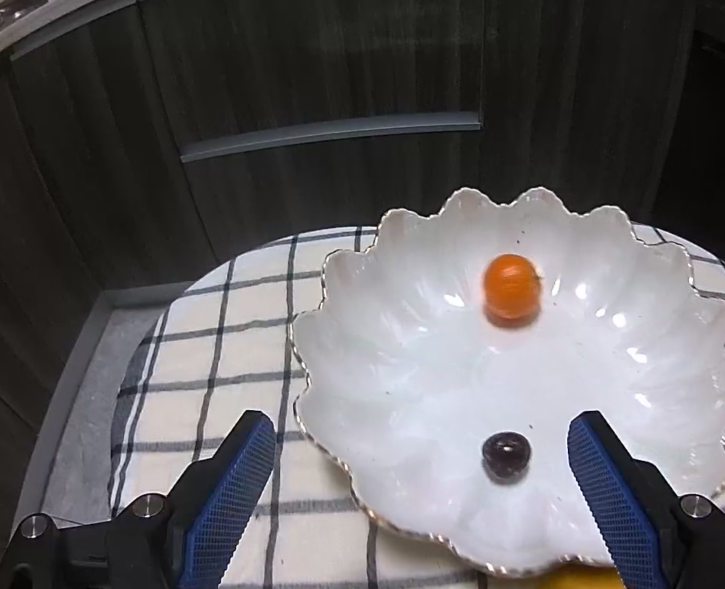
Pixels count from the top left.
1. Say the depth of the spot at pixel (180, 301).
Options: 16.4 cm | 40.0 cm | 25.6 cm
40.0 cm
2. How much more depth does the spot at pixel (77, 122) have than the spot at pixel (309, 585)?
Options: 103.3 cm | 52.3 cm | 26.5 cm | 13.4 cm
52.3 cm
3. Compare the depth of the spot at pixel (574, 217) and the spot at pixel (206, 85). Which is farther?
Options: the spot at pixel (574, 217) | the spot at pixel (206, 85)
the spot at pixel (206, 85)
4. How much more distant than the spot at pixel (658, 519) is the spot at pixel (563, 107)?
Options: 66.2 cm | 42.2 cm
66.2 cm
